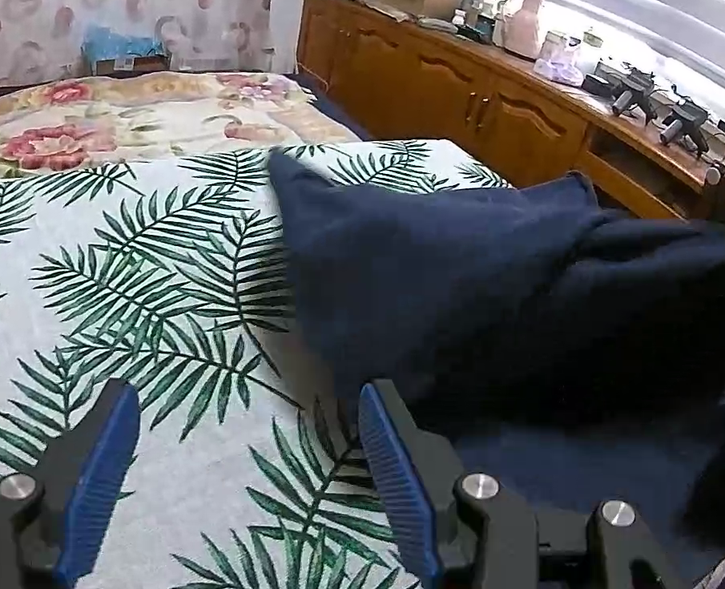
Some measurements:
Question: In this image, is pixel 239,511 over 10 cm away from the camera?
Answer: yes

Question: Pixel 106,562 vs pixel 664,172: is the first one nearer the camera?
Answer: yes

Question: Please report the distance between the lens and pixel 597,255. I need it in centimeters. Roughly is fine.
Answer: 19

